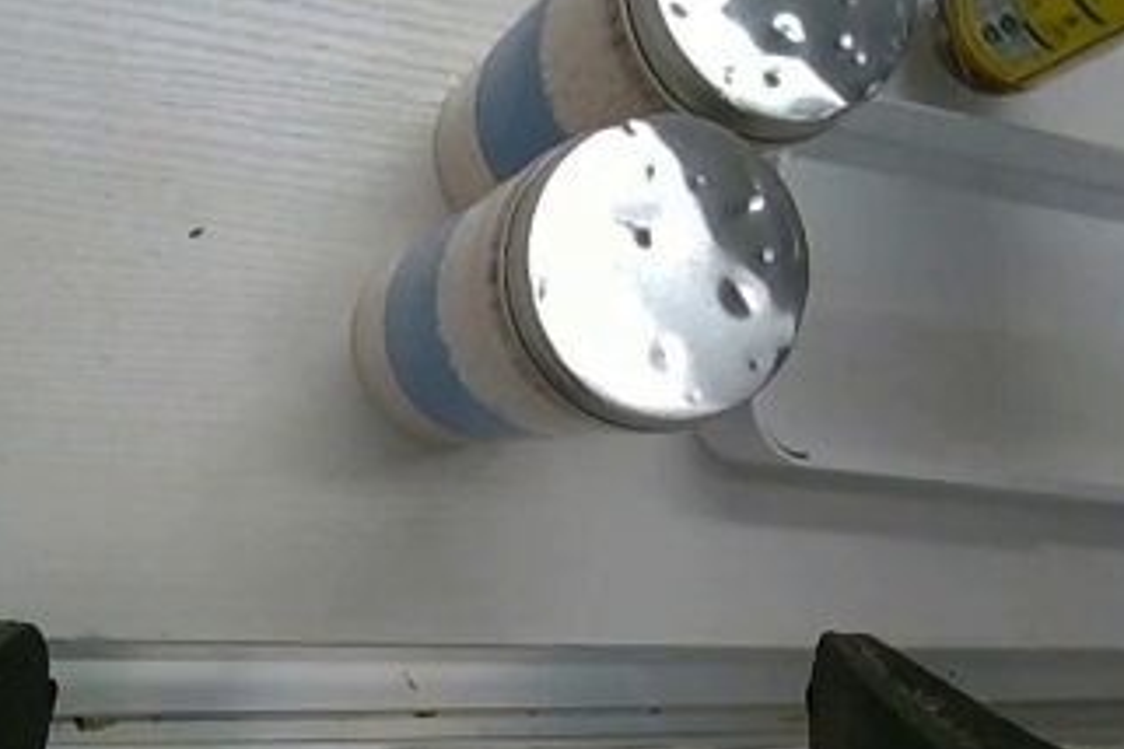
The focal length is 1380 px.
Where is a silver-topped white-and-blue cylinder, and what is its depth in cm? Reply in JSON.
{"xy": [618, 292], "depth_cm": 24.7}
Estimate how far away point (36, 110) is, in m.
0.360
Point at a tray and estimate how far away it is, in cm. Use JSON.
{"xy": [1076, 299], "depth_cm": 44.6}
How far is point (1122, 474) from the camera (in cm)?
45.3
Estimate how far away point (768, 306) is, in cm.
25.5
